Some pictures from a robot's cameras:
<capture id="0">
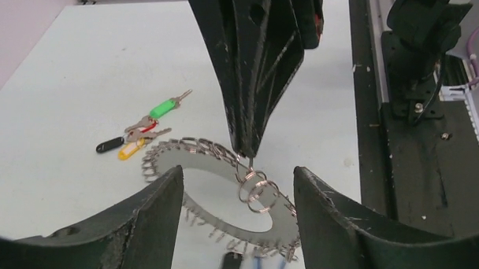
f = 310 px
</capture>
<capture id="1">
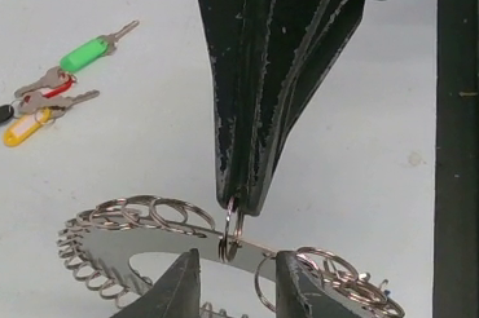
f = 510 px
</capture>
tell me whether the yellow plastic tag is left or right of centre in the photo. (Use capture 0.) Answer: left
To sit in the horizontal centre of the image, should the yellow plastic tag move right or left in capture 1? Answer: right
